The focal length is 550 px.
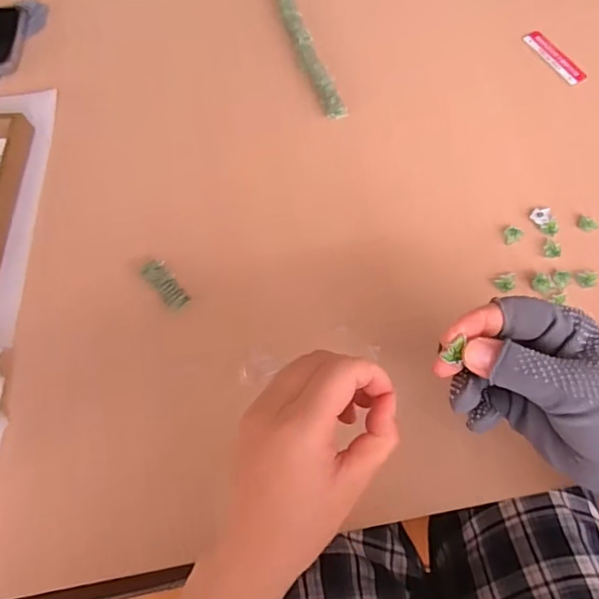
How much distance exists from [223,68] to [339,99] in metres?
0.121

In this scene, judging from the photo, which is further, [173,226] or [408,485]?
[408,485]

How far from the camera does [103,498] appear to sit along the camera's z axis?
1.269ft

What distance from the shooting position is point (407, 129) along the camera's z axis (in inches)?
18.65

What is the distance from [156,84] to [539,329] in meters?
0.406

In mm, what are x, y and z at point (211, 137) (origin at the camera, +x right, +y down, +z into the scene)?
(-77, -145, 495)

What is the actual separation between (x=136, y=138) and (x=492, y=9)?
364mm

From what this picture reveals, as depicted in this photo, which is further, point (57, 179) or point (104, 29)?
point (104, 29)

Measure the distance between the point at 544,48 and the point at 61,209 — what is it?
1.478 feet

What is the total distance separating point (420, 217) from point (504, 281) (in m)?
0.085

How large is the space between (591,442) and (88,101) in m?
0.484

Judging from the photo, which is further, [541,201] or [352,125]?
[352,125]

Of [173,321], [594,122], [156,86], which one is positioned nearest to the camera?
[173,321]

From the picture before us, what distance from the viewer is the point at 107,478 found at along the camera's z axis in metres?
0.389

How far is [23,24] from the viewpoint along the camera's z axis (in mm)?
539

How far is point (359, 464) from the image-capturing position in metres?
0.290

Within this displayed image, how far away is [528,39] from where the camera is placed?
50.0 cm

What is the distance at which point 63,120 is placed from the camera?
19.74 inches

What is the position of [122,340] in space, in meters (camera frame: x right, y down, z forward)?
(-0.128, 0.029, 0.418)

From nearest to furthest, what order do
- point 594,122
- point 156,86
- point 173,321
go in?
point 173,321 < point 594,122 < point 156,86

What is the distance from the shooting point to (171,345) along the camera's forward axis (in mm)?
414

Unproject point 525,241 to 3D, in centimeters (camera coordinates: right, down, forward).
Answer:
(17.7, -4.6, 42.1)

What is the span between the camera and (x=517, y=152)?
1.480 feet
